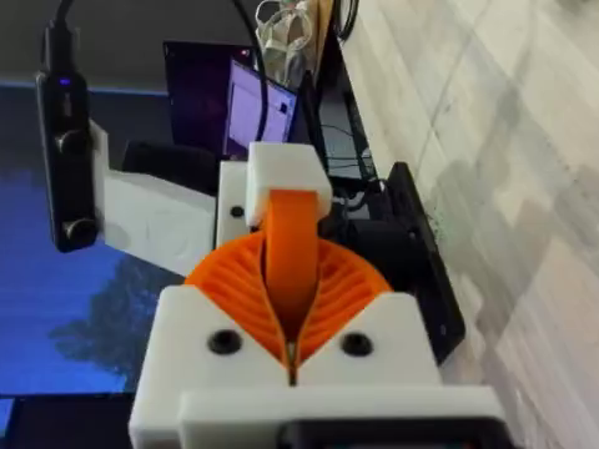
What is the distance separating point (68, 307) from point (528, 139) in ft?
7.296

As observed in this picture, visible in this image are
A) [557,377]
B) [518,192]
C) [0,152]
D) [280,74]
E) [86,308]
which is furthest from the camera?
[0,152]

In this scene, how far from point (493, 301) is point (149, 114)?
292.3 centimetres

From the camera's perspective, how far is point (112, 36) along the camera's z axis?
2695 millimetres

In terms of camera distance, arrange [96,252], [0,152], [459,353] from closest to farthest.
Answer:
[459,353]
[96,252]
[0,152]

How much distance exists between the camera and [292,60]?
134.2 centimetres

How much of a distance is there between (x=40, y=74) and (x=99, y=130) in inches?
1.79

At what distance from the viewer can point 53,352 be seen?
6.471 ft

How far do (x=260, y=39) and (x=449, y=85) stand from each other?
116.9 cm

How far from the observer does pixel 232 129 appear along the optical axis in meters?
1.142

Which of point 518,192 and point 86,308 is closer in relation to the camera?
point 518,192

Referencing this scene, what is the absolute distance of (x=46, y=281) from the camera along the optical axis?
7.013 feet

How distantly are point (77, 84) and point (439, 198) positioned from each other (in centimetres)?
29.8

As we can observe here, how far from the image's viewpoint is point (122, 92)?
2963 millimetres

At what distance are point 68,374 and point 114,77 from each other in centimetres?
186.2

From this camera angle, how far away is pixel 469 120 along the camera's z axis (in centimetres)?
36.1

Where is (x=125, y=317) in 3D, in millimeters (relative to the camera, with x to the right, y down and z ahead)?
(-827, 442, 2141)

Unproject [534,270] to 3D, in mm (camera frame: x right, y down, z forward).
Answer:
(143, 28, 284)

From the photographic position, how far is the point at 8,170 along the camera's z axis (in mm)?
2422

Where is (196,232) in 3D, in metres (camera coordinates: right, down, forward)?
(-0.065, 0.005, 0.283)

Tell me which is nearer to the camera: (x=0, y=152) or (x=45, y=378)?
(x=45, y=378)

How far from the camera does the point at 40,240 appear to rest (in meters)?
2.249

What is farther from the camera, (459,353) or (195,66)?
(195,66)
